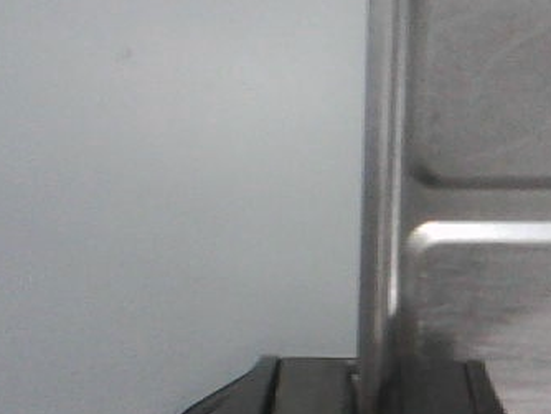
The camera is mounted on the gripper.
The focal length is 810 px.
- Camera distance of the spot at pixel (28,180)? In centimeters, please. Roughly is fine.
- around 98 cm
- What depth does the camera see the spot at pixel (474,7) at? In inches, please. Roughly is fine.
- around 5 in
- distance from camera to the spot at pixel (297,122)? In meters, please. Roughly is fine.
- around 0.99 m
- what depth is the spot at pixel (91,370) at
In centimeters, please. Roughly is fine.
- around 100 cm
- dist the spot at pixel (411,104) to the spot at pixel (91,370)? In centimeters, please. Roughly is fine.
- around 93 cm
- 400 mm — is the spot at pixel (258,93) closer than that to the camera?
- no
